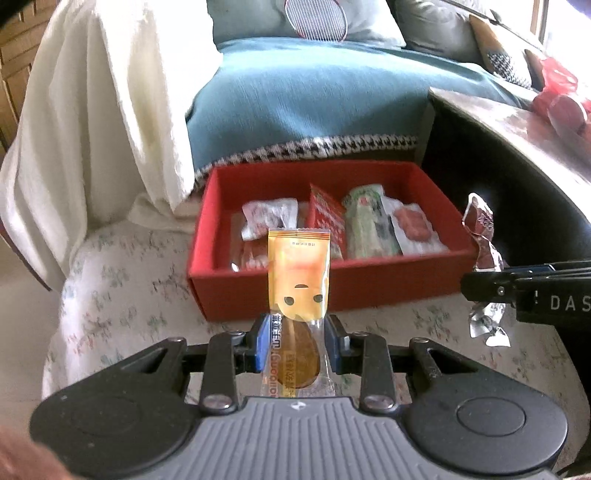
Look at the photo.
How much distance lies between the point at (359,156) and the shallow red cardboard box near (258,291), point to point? 25.9 cm
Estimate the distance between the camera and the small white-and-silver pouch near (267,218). 28.9 cm
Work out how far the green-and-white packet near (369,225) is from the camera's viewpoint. 31.1 cm
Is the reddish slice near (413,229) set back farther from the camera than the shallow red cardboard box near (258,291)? yes
